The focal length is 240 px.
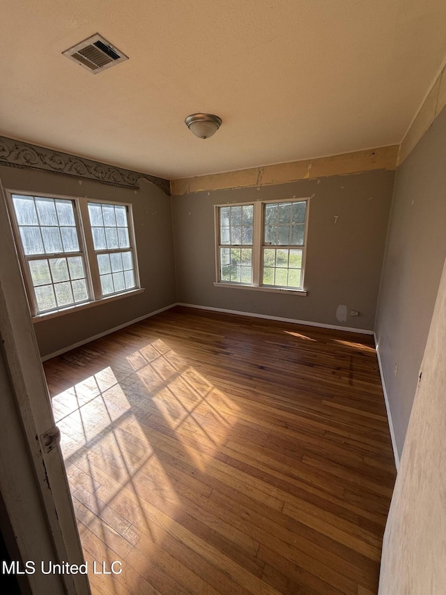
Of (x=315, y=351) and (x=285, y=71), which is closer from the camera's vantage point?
(x=285, y=71)

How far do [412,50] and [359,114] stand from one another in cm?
75

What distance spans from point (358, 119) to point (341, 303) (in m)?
2.32

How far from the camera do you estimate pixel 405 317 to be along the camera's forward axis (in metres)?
1.82

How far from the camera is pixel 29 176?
8.91 ft

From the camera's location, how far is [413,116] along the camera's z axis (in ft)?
7.15

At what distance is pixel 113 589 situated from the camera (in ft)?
3.53

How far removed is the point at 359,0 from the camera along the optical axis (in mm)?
1089

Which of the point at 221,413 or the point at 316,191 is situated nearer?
the point at 221,413

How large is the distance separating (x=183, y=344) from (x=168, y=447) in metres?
1.69

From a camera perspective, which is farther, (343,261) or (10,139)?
(343,261)

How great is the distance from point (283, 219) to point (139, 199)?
242 centimetres

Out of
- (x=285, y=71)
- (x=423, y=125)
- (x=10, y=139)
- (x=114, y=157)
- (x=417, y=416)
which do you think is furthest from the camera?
(x=114, y=157)

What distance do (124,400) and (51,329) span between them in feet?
5.19

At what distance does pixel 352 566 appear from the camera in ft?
3.71

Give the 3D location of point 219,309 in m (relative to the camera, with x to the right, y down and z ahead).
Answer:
(-0.06, 0.24, 4.79)

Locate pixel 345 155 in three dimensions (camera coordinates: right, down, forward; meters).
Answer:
(1.64, -1.90, 3.20)

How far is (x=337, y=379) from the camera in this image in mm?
2533

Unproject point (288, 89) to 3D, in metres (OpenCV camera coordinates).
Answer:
(0.48, -1.51, 1.74)

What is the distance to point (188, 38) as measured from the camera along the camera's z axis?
1.27 metres

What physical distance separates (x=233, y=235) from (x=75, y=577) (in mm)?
4189

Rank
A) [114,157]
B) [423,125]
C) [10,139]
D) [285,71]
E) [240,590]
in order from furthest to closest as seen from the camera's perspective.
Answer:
[114,157], [10,139], [423,125], [285,71], [240,590]

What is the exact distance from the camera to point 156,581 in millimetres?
1095
